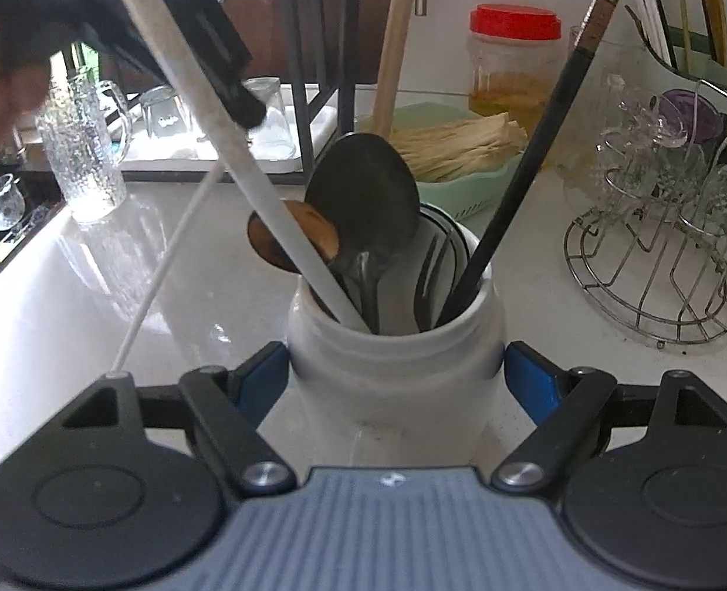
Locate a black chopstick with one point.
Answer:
[535, 164]

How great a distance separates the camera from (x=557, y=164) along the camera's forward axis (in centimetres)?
42.1

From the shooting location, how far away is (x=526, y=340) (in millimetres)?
281

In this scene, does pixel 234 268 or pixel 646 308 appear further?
pixel 234 268

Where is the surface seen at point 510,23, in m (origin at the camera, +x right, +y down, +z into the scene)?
(0.135, -0.250, 0.328)

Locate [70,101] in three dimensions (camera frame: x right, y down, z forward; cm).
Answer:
(-30.9, -18.6, 34.1)

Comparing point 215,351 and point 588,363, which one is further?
point 215,351

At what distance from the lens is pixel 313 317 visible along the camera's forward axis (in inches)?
4.63

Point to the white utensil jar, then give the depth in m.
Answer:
(394, 345), 0.111 m

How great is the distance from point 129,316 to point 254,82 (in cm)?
28.2

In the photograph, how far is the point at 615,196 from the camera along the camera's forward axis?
1.018ft

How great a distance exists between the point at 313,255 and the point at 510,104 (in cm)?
36.7

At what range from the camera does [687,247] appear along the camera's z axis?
0.321 meters

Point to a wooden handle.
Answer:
(397, 29)

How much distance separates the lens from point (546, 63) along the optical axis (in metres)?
0.348

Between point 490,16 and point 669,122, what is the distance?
0.201 m

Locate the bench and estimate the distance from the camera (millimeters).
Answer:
[66, 304], 331 millimeters

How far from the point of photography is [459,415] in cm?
12.5

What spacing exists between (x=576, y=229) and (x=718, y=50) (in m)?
0.256

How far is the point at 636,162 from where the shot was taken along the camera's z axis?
27.2 centimetres

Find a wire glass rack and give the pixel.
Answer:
(652,257)

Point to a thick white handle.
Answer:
[247, 175]

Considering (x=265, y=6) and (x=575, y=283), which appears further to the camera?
(x=265, y=6)
